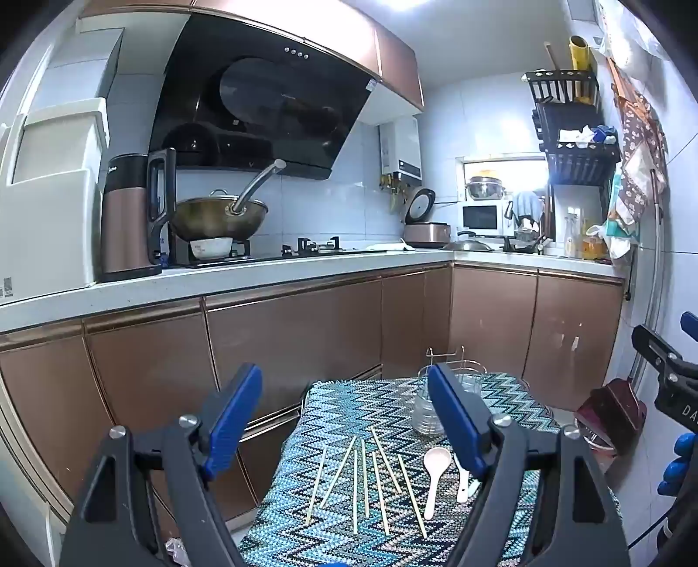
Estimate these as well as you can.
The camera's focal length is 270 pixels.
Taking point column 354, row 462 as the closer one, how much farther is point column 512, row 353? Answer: 0.684 m
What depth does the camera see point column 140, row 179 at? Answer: 0.381 m
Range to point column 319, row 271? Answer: 0.670 m
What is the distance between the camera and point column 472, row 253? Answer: 1.196 m
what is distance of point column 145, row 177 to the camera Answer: 0.389 m
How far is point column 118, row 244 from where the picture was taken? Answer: 0.372 m
